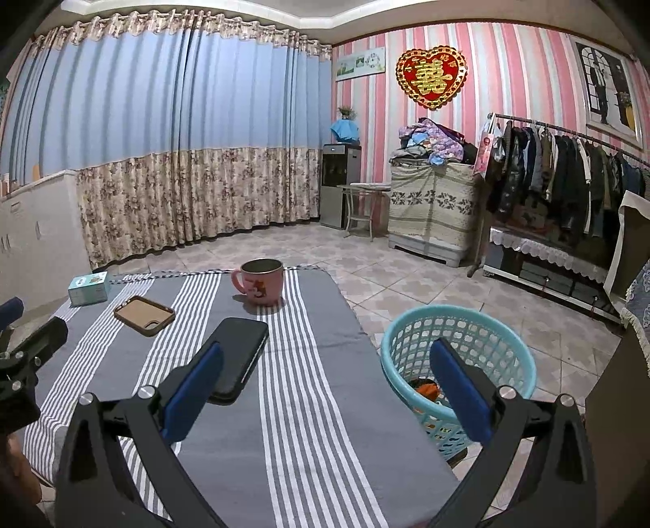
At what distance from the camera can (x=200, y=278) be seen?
53.1cm

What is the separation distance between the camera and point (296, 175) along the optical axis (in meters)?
2.89

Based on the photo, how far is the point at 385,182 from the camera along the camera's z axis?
106.61 inches

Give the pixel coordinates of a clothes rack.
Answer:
[568, 170]

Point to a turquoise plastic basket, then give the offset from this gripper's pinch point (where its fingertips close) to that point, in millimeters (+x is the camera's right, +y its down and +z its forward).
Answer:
(495, 344), offset (300, 102, 225)

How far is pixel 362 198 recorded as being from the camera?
278.7cm

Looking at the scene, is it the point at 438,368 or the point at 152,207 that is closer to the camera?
the point at 438,368

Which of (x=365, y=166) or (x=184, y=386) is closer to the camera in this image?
(x=184, y=386)

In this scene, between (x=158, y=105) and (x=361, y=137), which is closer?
(x=158, y=105)

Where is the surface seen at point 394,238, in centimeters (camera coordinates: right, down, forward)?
(64.5, -26.3, 230.6)

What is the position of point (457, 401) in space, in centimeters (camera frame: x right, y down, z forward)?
(5.0, 5.2, 7.6)

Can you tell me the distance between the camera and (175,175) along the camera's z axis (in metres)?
1.94

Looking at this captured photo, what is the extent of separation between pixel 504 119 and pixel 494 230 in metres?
0.96

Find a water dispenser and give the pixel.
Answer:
(336, 180)

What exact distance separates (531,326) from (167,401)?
1.68 meters

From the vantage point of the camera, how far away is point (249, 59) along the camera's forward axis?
1.95 m

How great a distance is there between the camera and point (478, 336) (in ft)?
1.27

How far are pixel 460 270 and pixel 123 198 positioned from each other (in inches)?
119.58

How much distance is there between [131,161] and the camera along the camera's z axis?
1.58 metres

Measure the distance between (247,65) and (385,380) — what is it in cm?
303.4
